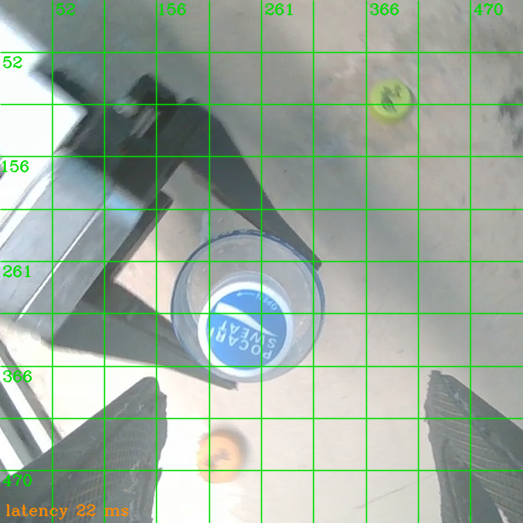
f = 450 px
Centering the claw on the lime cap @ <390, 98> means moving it 7 centimetres to the right and 2 centimetres up.
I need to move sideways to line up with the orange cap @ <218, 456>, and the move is 5 centimetres to the left.
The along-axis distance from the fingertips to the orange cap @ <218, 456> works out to 11 centimetres.
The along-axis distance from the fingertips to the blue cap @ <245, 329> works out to 4 centimetres.
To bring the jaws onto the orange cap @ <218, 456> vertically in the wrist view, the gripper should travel 17 centimetres down.
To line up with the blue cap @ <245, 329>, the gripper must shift left.
